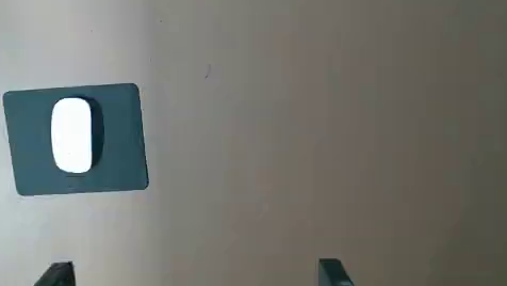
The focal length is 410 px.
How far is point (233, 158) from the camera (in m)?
0.623
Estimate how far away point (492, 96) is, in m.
0.594
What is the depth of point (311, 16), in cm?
58.6
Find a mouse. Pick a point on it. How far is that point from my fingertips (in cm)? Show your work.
Where the fingertips would meet: at (200, 264), depth ~ 15.6 cm
Mouse: at (70, 114), depth ~ 60.3 cm
Ahead = object depth - fingertip depth = 60.3 - 15.6 = 44.7 cm
Right of the fingertips ~ -21.4 cm
Down from the fingertips ~ -6.1 cm
Straight-line distance = sqrt(ahead**2 + right**2 + down**2) = sqrt(44.7**2 + (-21.4)**2 + (-6.1)**2) = 49.9 cm
